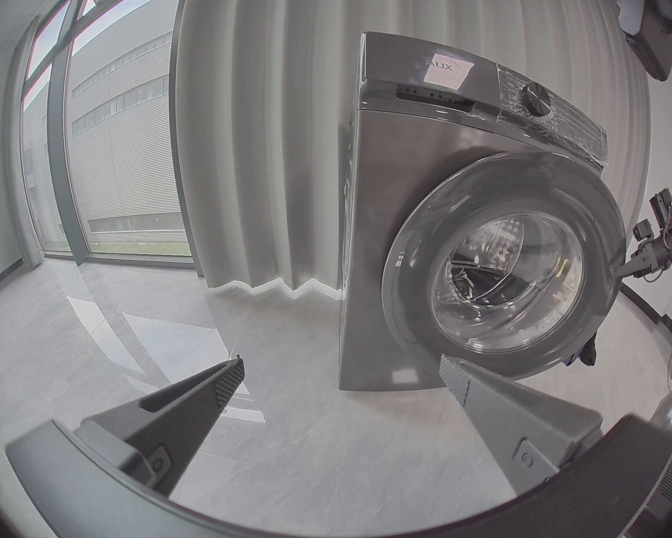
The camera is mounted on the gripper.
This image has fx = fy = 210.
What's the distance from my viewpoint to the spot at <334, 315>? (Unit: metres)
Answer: 0.930
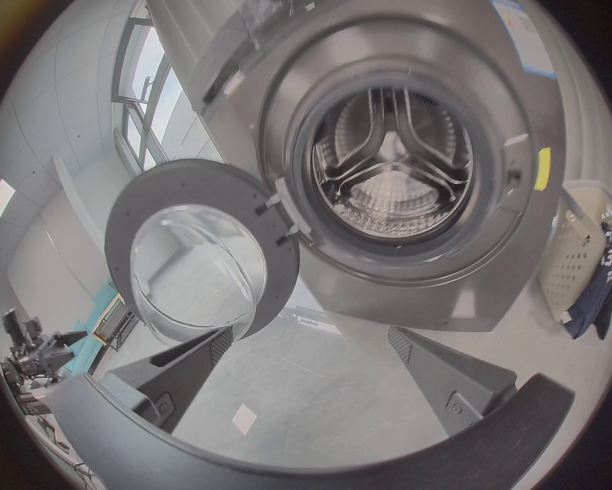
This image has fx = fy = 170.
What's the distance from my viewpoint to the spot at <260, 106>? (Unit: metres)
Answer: 0.213
